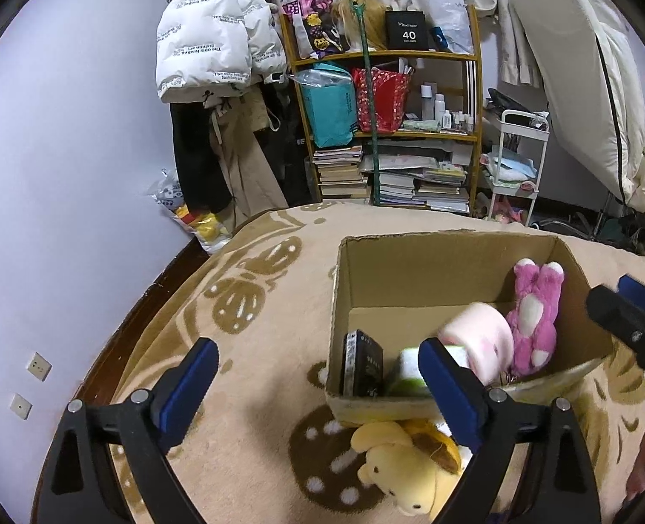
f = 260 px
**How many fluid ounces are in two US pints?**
32 fluid ounces

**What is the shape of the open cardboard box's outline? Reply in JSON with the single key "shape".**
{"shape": "rectangular"}

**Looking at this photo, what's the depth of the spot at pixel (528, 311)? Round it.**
About 8 inches

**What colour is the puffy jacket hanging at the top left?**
White

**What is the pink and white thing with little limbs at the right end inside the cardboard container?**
It is a plush toy.

